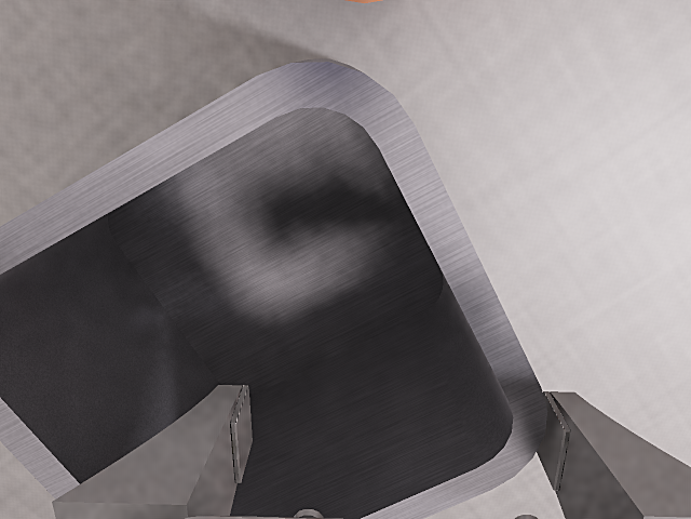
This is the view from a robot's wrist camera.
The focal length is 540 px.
Camera-to-bin at (269, 308) range? -> around 19.9 cm
i need the depth for the spot at pixel (32, 297) -> around 13.8 cm
Camera-to-spot at pixel (383, 327) range? -> around 20.3 cm
